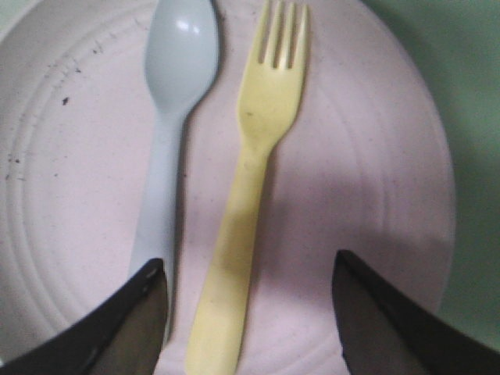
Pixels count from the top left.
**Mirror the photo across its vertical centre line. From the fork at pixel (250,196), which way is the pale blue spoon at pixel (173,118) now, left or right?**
right

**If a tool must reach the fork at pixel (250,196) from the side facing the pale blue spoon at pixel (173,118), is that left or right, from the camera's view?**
left

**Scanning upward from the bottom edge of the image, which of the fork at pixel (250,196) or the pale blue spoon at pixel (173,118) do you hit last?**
the pale blue spoon

